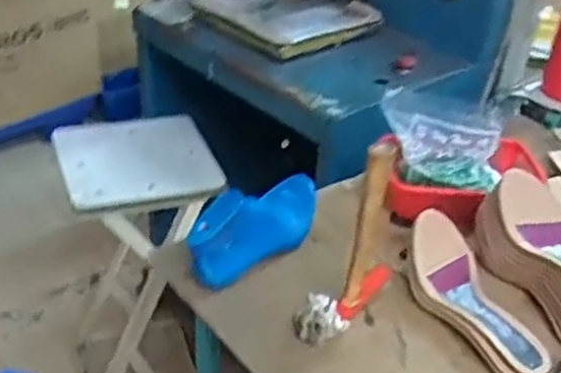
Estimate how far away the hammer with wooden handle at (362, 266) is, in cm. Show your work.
Opposite edges: (395, 139), (304, 342)
Actual size ≈ 24.6 cm
Apparent size = sqrt((395 - 304)^2 + (342 - 139)^2) = 222 px
Focal length ≈ 730 px
Depth = focal length * actual size / apparent size = 730 * 24.6 / 222 = 80.9 cm
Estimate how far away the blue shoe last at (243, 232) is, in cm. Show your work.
Opposite edges: (191, 260), (316, 190)
Actual size ≈ 18.2 cm
Apparent size = sqrt((316 - 191)^2 + (260 - 190)^2) = 143 px
Depth = focal length * actual size / apparent size = 730 * 18.2 / 143 = 92.9 cm
